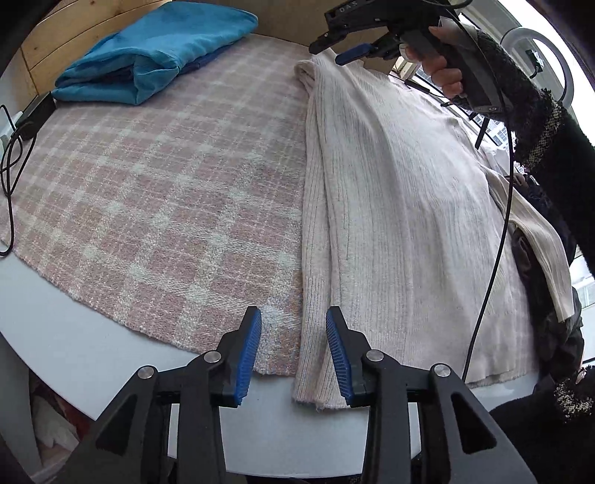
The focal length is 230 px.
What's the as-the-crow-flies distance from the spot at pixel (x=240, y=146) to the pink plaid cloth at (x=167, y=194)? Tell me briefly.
Approximately 3.1in.

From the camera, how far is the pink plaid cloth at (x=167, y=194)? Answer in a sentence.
That's 6.1in.

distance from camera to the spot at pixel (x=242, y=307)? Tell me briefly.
Roughly 5.6in.

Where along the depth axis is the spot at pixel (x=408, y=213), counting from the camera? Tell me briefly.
Somewhere near 7.8in.

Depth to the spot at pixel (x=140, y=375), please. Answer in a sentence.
Its depth is about 2.4in.

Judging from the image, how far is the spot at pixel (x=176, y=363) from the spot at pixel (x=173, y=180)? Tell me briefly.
Looks like 5.3in.

